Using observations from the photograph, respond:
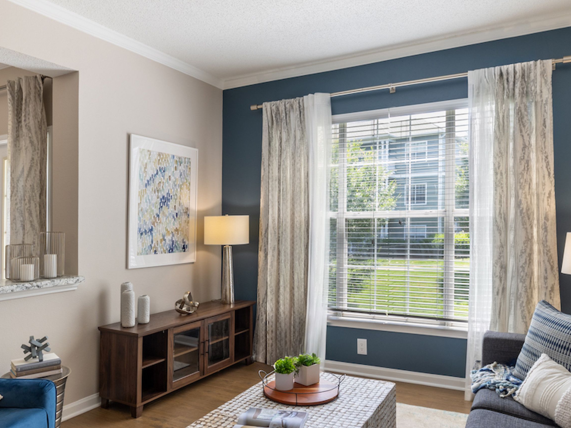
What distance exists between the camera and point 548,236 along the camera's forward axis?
342 cm

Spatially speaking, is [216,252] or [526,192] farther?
[216,252]

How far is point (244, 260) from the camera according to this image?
15.7 feet

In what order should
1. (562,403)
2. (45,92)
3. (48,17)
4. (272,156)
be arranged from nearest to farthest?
(562,403)
(48,17)
(45,92)
(272,156)

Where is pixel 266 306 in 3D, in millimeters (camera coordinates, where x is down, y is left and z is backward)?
(850, 184, -4498)

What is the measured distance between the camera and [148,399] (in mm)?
3356

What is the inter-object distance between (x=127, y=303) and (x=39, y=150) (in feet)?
4.67

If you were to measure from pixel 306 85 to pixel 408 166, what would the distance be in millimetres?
1240

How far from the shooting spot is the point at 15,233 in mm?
3682

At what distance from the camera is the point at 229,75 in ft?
15.6

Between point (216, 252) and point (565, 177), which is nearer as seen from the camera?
point (565, 177)

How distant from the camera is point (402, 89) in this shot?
4.07m

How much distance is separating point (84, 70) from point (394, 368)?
3.35 m

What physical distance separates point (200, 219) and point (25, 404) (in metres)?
2.58

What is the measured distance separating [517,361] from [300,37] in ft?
8.80

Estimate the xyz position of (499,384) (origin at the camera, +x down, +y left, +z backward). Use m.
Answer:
(0.84, -1.06, -2.47)

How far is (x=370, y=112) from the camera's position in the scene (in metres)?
4.19

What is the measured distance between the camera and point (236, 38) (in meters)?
3.77

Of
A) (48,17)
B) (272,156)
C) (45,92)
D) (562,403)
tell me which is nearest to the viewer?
(562,403)

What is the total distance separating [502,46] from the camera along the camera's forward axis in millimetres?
3682

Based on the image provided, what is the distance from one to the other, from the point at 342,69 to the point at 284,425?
3180 millimetres

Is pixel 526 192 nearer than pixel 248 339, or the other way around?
pixel 526 192

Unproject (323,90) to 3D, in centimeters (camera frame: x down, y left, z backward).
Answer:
(-112, -34, -442)
